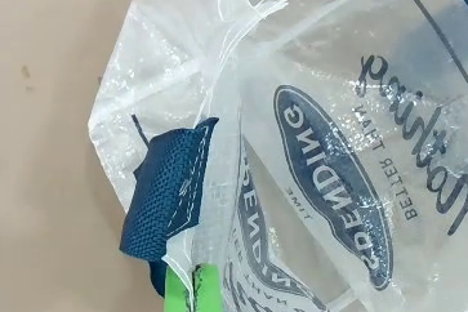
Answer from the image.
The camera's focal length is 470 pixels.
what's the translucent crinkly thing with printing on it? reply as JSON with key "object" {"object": "plastic bag"}
Would a 2cm slot accommodate the item near 333,185 widthwise? no
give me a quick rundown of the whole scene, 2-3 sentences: A clear plastic bag with dark printed lettering fills most of the view, in front of a plain beige surface. A folded piece of blue woven webbing with light stitching is attached at its edge. Something bright green shows at the bottom of the frame.
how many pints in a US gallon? There are 8 US pints in a US gallon.
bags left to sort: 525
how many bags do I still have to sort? 525 bags
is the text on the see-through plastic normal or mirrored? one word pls Mirrored
Of the item near 333,185 and the blue strap near 168,194, which has the smaller depth? blue strap
